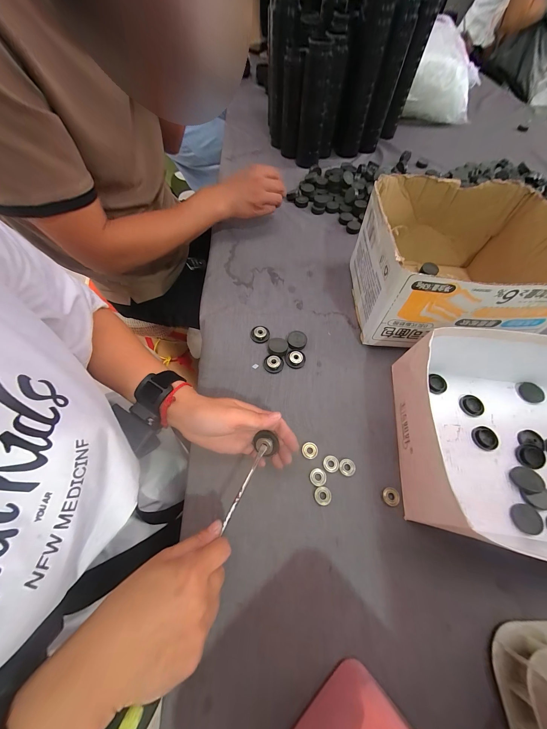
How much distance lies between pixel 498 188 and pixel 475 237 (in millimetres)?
84

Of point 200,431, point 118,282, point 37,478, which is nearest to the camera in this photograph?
point 37,478

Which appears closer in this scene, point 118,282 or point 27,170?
point 27,170

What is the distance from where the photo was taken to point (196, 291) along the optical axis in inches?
24.41

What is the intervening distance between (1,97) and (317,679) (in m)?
0.668

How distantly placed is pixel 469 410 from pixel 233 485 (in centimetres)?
36.2

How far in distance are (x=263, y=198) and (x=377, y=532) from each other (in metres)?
0.597

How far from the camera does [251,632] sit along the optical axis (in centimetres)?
25.3

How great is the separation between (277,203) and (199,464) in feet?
1.685

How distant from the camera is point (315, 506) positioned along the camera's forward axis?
0.999 ft

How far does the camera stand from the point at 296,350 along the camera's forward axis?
40.0cm

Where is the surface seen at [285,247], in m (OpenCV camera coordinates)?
(0.026, -0.257, 0.535)

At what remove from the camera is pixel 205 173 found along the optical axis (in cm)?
128.4

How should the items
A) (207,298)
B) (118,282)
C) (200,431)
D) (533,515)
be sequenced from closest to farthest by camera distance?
1. (200,431)
2. (533,515)
3. (207,298)
4. (118,282)

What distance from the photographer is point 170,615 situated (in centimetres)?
18.1

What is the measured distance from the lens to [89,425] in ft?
0.659

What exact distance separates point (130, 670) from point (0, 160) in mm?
511

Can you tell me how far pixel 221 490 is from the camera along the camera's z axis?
1.014ft

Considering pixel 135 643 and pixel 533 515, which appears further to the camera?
pixel 533 515

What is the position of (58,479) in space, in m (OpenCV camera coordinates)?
(-0.158, 0.084, 0.178)

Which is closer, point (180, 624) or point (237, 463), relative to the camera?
point (180, 624)

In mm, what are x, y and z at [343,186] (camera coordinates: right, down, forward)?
(177, -447, 610)

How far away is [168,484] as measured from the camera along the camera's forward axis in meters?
0.347
